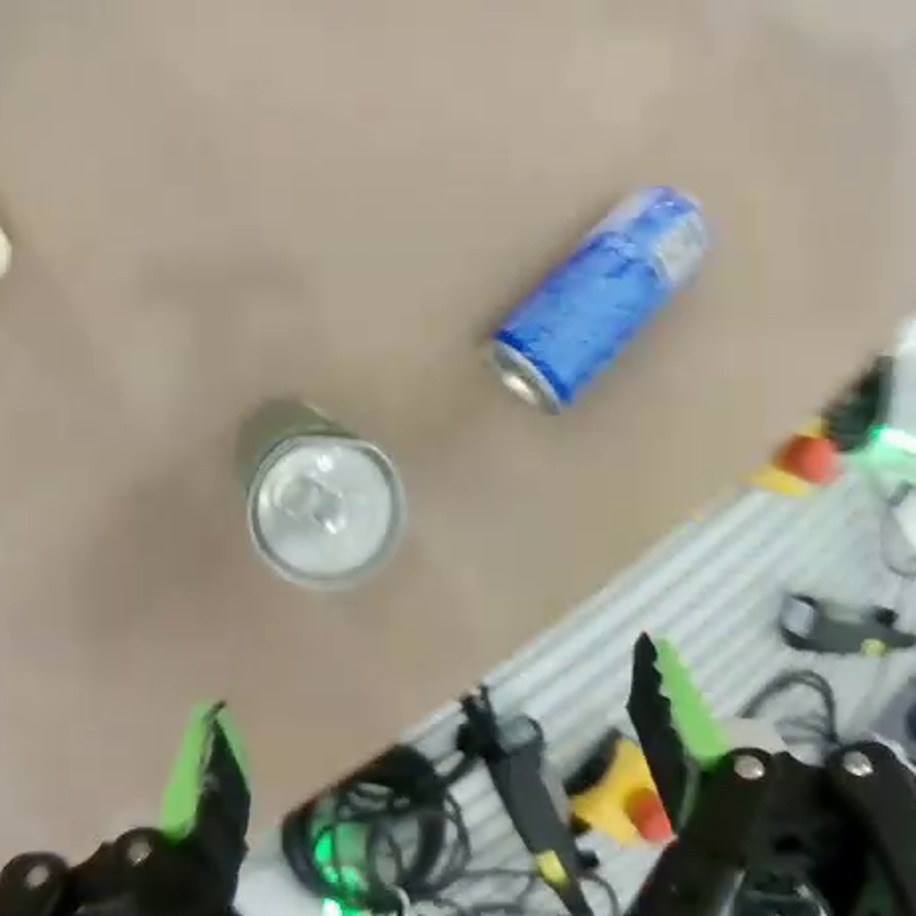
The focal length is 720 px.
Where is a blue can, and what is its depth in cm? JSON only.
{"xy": [568, 331], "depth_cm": 33.0}
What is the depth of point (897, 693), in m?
0.712
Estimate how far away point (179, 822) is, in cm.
9.7
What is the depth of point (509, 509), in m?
0.395
